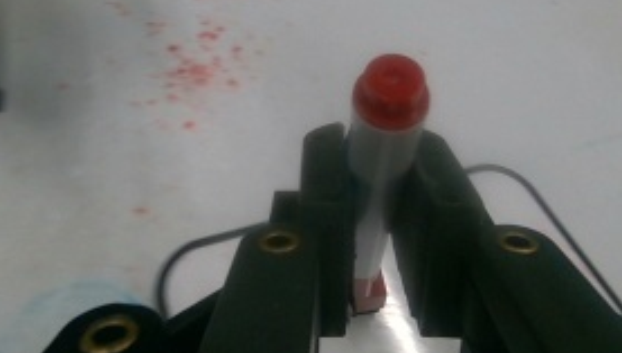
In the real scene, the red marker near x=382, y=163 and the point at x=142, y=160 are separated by 137 millimetres, point to point.
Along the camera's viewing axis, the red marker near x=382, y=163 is 85 millimetres out.
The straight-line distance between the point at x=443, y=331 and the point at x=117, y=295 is 119 millimetres.
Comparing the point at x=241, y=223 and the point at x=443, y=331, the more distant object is the point at x=241, y=223.
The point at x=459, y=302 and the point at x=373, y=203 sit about 23 millimetres from each other.
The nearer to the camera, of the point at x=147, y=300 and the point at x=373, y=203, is the point at x=373, y=203.
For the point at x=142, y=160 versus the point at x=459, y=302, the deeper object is the point at x=142, y=160.
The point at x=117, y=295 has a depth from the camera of 164 millimetres.
